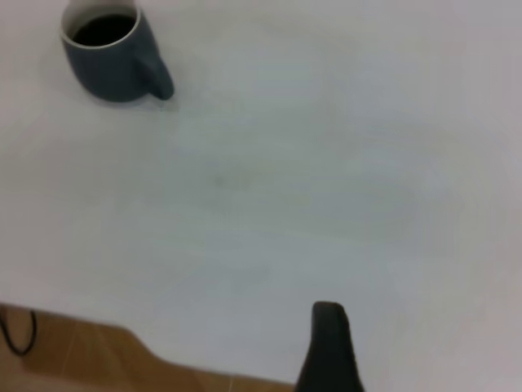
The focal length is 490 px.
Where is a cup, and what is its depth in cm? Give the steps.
Pixel: (109, 69)
Opposite edges: (71, 69), (152, 36)
Apparent size = √((152 − 71)² + (69 − 36)²) = 87 px
Real size ≈ 9.2 cm
Distance = focal length × real size ÷ apparent size = 490 × 9.2 ÷ 87 = 51.8 cm
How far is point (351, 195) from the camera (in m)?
0.520
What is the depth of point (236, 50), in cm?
59.3
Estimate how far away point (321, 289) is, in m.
0.480
